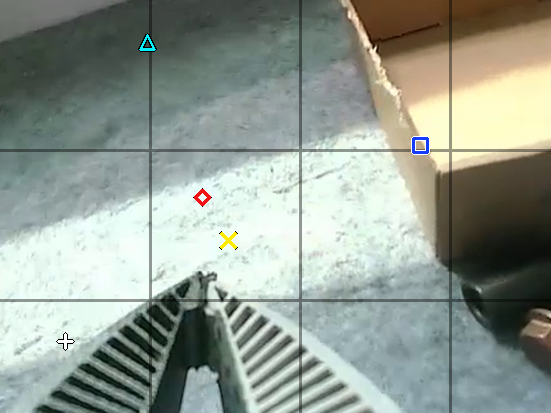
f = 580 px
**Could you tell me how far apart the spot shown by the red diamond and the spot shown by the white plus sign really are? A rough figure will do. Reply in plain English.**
Looks like 88 millimetres.

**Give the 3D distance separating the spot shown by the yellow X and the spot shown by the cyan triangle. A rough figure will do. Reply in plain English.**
They're about 189 millimetres apart.

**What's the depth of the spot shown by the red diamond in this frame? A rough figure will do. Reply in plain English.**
Close to 272 millimetres.

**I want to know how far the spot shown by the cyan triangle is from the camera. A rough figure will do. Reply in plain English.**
Its depth is about 378 millimetres.

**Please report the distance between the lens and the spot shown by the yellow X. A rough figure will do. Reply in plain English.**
251 millimetres from the camera.

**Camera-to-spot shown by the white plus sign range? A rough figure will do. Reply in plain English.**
233 millimetres from the camera.

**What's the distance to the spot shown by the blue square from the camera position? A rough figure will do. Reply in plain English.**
I'd estimate 199 millimetres.

